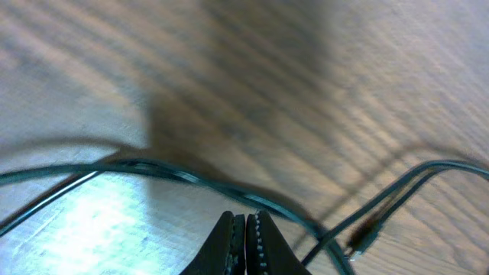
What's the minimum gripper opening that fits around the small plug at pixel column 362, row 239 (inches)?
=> My estimate is 0.5 inches.
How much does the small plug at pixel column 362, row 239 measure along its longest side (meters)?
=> I'd put the small plug at pixel column 362, row 239 at 0.031 meters.
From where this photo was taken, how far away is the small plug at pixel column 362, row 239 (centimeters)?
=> Roughly 16.8 centimeters.
